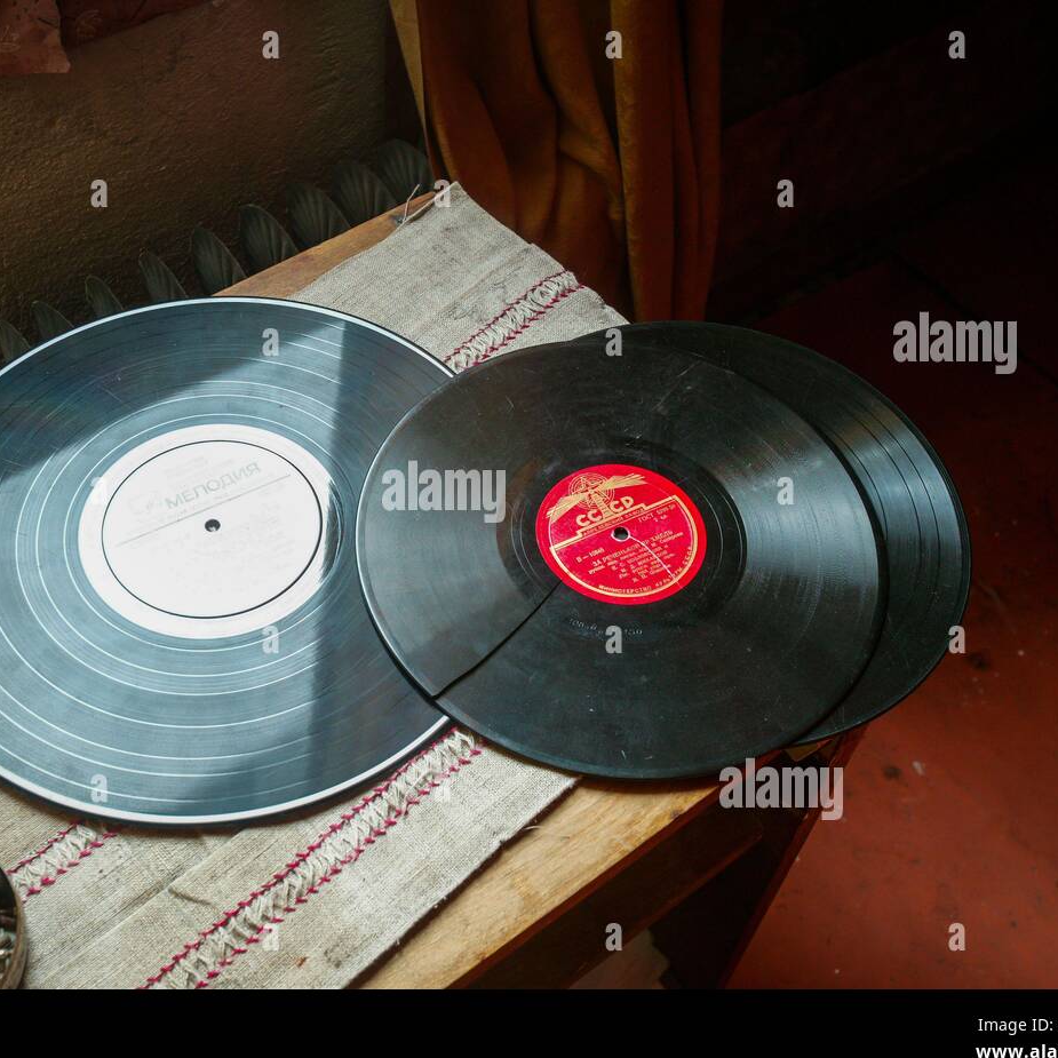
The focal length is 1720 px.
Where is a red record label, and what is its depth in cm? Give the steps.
Location: (621, 534)
Edges: (538, 515), (706, 554)
Span in the image = √((706 - 538)² + (554 - 515)²) = 172 px
Physical span ≈ 7.3 cm
Depth = focal length · physical span / span in the image = 1720 · 7.3 / 172 = 73.0 cm
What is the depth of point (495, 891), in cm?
66.6
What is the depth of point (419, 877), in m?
0.662
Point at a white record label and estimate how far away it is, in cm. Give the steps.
Location: (206, 531)
Edges: (81, 555), (328, 507)
Span in the image = √((328 - 81)² + (555 - 507)²) = 252 px
Physical span ≈ 10.7 cm
Depth = focal length · physical span / span in the image = 1720 · 10.7 / 252 = 73.0 cm
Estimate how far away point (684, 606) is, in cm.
70.8
